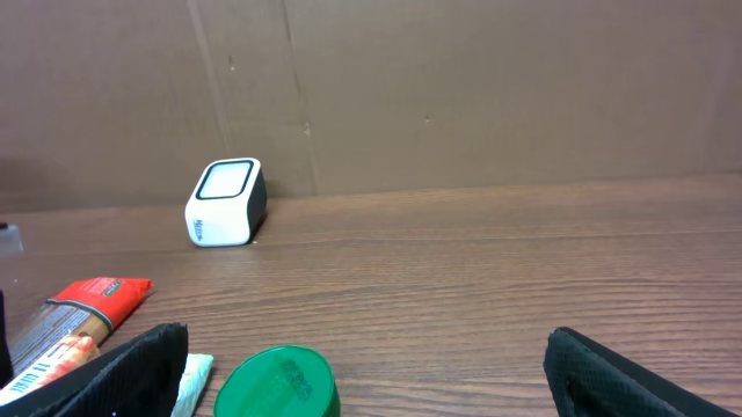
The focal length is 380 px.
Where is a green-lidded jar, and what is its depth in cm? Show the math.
Pixel: (279, 386)
Edges: (227, 381), (334, 381)
Span in the image = 334 − 227 = 107 px
Actual span ≈ 6.2 cm
Distance = focal length × actual span ÷ span in the image = 380 × 6.2 ÷ 107 = 22.0 cm
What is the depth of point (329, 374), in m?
0.210
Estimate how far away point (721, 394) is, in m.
0.258
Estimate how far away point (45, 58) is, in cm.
61.0
